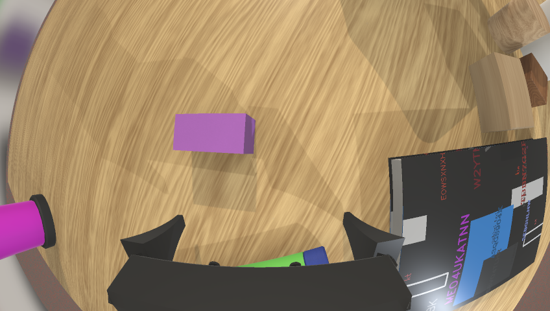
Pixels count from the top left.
1. The spot at pixel [158, 56] or the book at [467, 219], which one's closer?
book at [467, 219]
2. The spot at pixel [208, 211] or the block at [215, 133], which one's closer?
block at [215, 133]
3. Are the camera and the spot at pixel [322, 146] separated by more than 20 cm?
no
4. Could you estimate how far the spot at pixel [471, 107] is from the camera (cm)? Just the number.
12.3
5. how far away is the spot at pixel [272, 209] from the camera in this shot
Measure in cm. Just the number.
14.5
